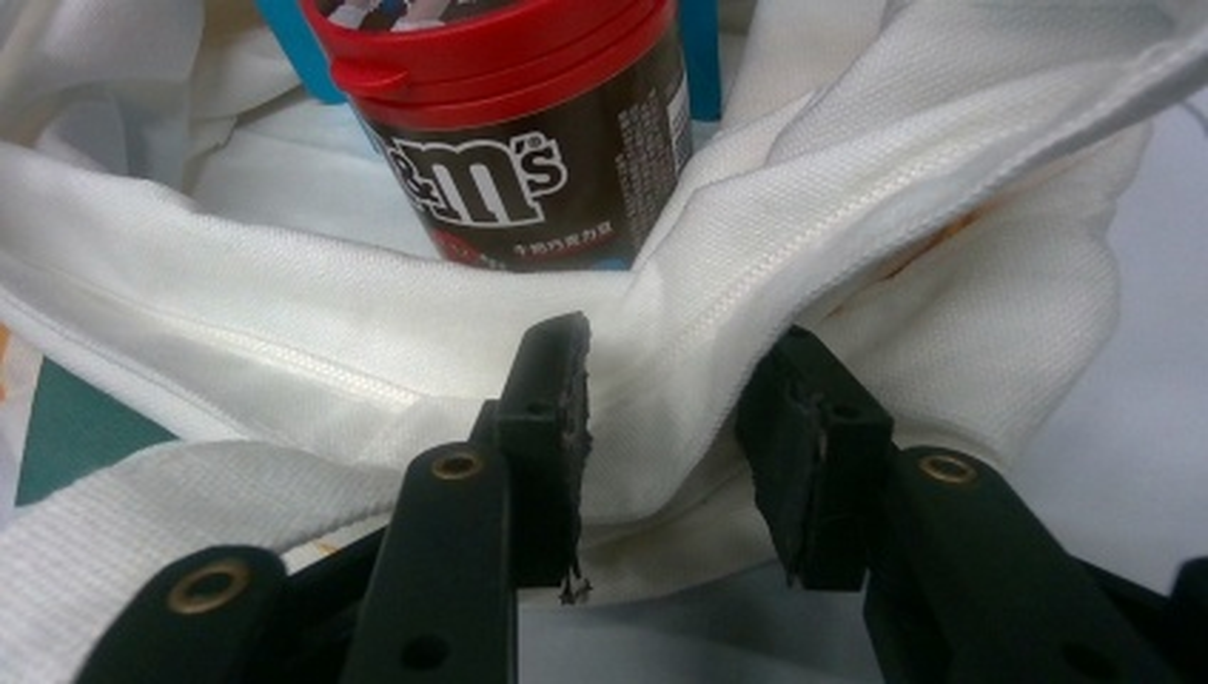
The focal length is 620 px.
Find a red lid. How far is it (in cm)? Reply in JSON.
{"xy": [477, 72], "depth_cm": 9.0}
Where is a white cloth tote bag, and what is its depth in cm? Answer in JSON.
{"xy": [215, 283], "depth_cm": 12.9}
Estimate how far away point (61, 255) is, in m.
0.133
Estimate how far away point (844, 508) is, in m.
0.069
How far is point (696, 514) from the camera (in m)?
0.108
